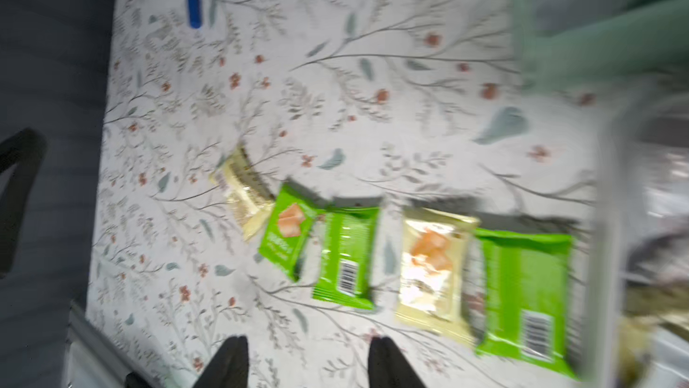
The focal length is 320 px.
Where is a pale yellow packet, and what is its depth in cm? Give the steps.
Pixel: (436, 231)
Opposite edges: (434, 332), (443, 212)
Apparent size = sqrt((443 - 434)^2 + (332 - 212)^2) = 120 px
Real size: about 8.2 cm
Depth = focal length * real size / apparent size = 320 * 8.2 / 120 = 21.9 cm
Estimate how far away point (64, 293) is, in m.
0.545
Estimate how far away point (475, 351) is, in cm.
21.8
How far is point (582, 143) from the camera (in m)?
0.193
